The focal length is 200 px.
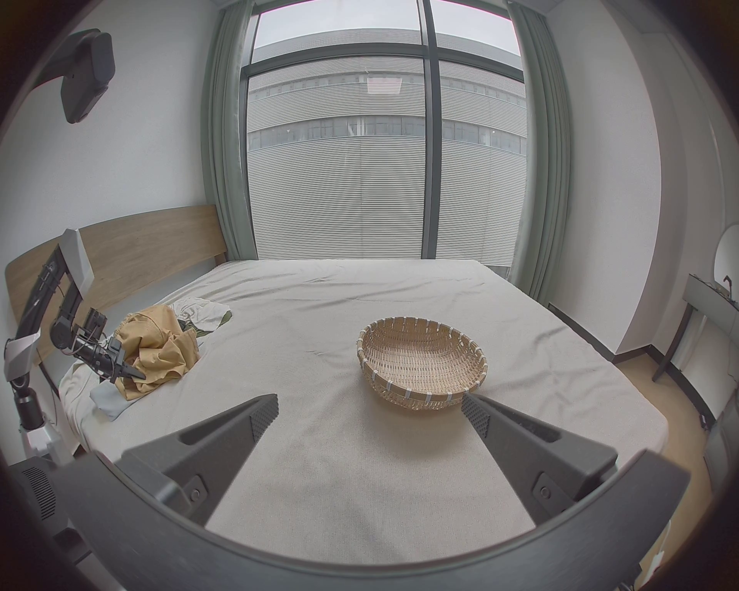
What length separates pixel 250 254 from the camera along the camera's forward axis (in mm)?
1425

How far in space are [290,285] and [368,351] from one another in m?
0.637

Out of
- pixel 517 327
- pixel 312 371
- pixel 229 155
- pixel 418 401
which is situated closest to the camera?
pixel 418 401

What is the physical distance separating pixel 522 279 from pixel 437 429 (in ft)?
4.915

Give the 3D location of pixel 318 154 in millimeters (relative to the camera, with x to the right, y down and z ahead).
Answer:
(-366, -1027, 1229)

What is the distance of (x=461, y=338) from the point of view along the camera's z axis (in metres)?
0.451

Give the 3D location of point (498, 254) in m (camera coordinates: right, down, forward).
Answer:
(0.994, -0.326, 1.358)

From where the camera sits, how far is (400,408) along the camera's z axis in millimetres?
347

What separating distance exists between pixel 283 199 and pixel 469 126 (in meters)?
1.443

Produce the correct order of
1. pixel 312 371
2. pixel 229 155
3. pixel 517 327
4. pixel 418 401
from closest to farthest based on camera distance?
pixel 418 401 → pixel 312 371 → pixel 517 327 → pixel 229 155

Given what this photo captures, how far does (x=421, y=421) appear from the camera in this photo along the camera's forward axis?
12.58 inches

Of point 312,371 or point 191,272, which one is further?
point 191,272

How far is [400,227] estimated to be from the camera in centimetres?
144.4

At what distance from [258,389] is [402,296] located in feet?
1.997

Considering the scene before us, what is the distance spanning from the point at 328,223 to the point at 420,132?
965 mm

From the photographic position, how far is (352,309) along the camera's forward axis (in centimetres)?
71.5

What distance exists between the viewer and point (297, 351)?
0.508 m

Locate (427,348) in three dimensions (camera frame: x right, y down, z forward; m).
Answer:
(0.154, 0.135, 0.509)

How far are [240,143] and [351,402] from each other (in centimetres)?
180.7

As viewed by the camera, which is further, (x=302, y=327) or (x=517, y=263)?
(x=517, y=263)

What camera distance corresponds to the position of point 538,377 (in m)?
0.373

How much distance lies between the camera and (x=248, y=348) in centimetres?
51.4

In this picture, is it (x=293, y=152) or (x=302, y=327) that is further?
(x=293, y=152)
